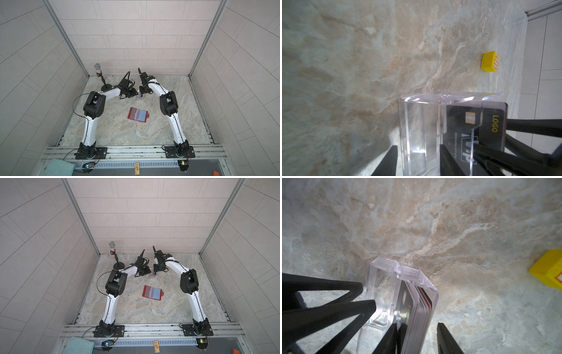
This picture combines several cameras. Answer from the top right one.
Should the end effector go left or right so it's aligned with the black card located at 494,129? Right.
Up or down in the image to point at the black card located at 494,129? Up.
Measure the gap from the fingertips to the small yellow block located at 489,63. A rough figure will do. Say it as you would aloud. Twenty-one centimetres.
